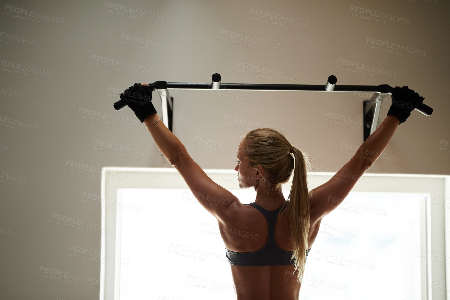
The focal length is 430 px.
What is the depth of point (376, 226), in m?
2.13
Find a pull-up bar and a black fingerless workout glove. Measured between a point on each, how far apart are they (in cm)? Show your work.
Pull-up bar: at (330, 86), depth: about 157.8 cm
Black fingerless workout glove: at (139, 100), depth: about 149.8 cm
Gap in the image plane: about 68.2 cm
Depth gap = 157.8 - 149.8 = 8.0 cm
Straight-line distance = sqrt(gap in the image plane^2 + depth gap^2) = sqrt(68.2^2 + 8.0^2) = 68.7 cm
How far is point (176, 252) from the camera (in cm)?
207.9
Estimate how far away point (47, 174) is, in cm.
188.2
